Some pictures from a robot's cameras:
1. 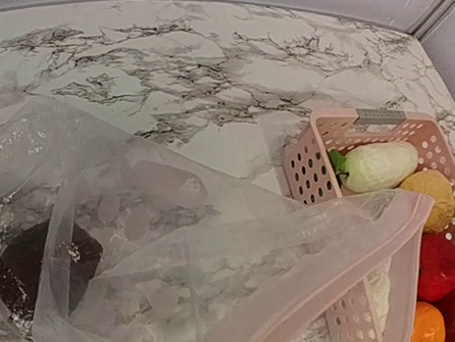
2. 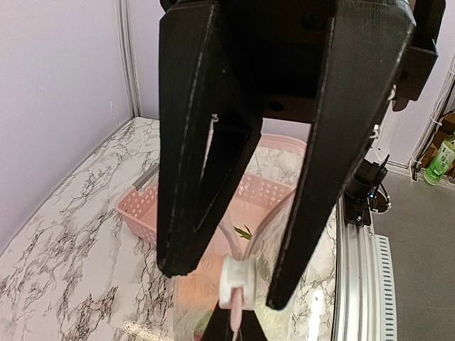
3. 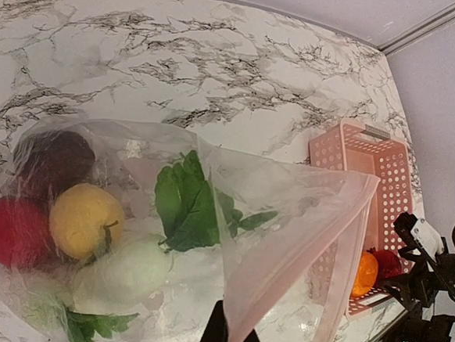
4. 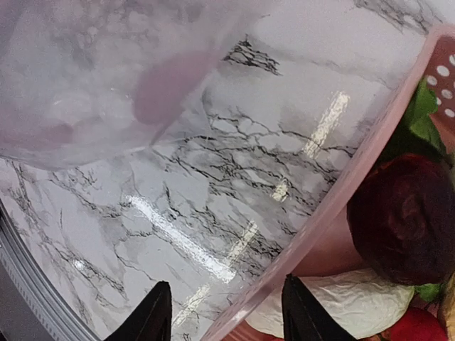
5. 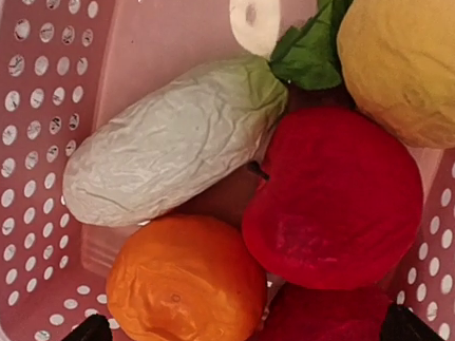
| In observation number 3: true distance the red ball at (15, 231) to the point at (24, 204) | 1.1 inches |
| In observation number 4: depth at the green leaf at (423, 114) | 3.3 inches |
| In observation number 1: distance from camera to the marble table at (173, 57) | 15.8 inches |
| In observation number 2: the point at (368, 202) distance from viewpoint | 20.9 inches |
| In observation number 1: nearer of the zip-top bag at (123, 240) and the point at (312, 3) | The zip-top bag at (123, 240) |
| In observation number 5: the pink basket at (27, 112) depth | 5.7 inches |
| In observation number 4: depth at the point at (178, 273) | 8.2 inches |
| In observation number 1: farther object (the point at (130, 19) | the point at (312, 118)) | The point at (130, 19) |
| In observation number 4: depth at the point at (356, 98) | 6.4 inches |
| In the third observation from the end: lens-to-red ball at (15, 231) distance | 7.4 inches |
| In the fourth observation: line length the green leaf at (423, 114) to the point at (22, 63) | 20.6 inches |
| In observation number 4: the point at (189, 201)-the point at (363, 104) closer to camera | The point at (363, 104) |
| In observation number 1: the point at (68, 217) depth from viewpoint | 10.9 inches |
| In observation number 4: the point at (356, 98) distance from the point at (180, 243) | 7.4 inches |
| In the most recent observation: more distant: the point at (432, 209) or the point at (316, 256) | The point at (432, 209) |
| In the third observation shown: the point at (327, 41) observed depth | 20.5 inches |
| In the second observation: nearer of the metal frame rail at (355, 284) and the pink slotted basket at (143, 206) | The metal frame rail |
